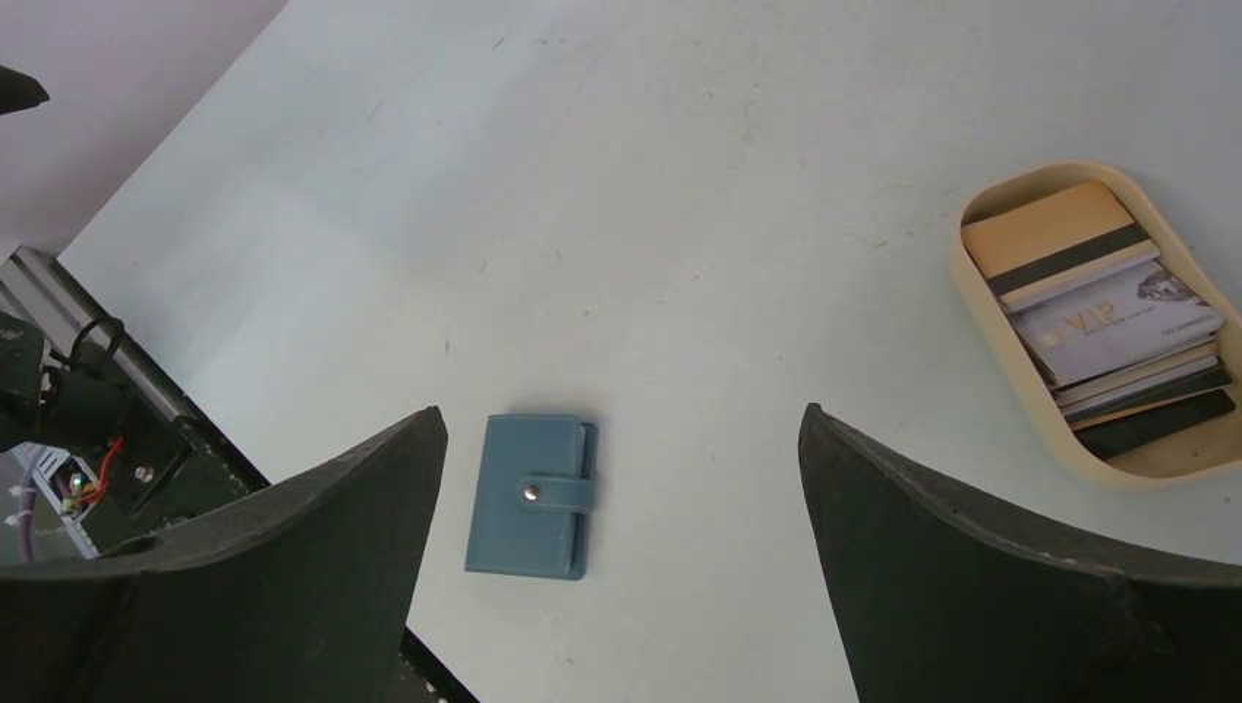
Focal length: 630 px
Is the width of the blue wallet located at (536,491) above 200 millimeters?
no

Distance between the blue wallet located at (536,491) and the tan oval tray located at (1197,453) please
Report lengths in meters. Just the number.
0.37

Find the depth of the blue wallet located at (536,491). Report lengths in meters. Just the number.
0.41

